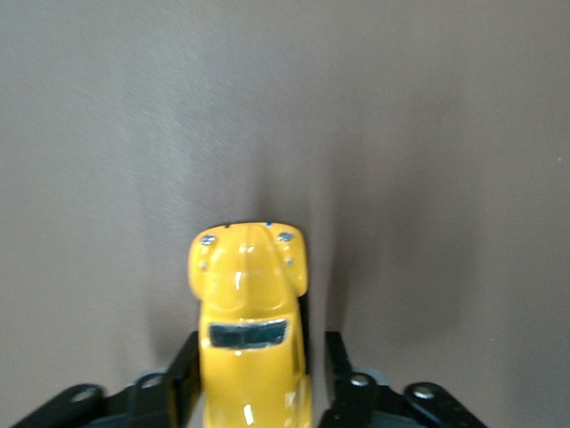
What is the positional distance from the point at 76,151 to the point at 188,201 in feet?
0.171

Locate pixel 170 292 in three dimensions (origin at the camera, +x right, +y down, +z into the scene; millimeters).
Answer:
(-53, 34, 155)

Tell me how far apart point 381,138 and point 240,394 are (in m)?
0.117

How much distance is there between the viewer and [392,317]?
0.524 feet

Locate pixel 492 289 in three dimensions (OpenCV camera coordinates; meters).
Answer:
(0.095, 0.033, 0.160)

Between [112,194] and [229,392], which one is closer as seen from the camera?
[229,392]

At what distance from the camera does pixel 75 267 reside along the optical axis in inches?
5.98

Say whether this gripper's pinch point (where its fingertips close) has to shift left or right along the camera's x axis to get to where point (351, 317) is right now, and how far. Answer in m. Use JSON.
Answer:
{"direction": "right", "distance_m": 0.040}

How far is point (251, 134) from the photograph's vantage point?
0.487 feet

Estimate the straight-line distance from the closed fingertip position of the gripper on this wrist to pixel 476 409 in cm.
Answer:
10.7

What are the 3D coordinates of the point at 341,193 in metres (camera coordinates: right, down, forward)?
(0.024, -0.011, 0.153)

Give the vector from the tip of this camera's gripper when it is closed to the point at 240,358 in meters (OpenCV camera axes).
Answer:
(-0.006, -0.013, -0.044)

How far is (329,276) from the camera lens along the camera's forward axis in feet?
0.515

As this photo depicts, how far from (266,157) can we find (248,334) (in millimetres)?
73

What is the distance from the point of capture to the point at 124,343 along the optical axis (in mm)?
156

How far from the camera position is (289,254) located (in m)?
0.135

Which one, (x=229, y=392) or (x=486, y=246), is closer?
(x=229, y=392)

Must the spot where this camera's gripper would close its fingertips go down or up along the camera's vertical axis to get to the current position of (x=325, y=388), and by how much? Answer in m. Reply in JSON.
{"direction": "down", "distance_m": 0.019}

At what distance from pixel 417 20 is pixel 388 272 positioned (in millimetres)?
110

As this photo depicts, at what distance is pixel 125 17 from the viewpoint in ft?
0.464

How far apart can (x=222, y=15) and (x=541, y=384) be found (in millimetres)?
224

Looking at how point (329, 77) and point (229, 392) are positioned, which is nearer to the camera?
point (229, 392)

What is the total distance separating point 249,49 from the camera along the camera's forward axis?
0.145 meters

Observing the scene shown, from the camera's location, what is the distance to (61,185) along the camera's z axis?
0.485 feet
